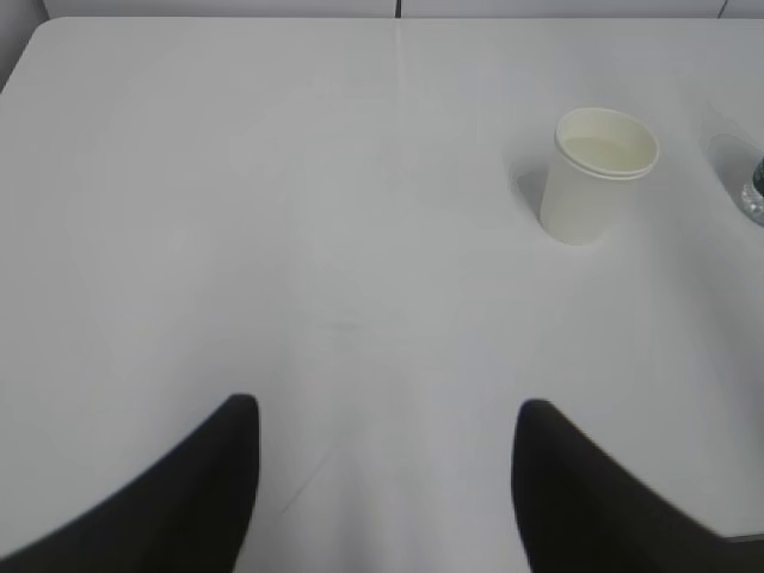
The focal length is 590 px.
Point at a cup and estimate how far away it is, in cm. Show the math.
Pixel: (605, 149)
Edges: (587, 242), (613, 111)
Size in the image = √((613 − 587)² + (242 − 111)²) = 134 px
Physical size ≈ 9.8 cm
Distance = focal length × physical size ÷ size in the image = 590 × 9.8 ÷ 134 = 43.1 cm
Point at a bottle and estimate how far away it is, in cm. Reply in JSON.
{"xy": [752, 196], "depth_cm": 47.6}
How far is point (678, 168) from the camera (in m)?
0.520
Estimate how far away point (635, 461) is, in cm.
34.7
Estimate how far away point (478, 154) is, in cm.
52.4
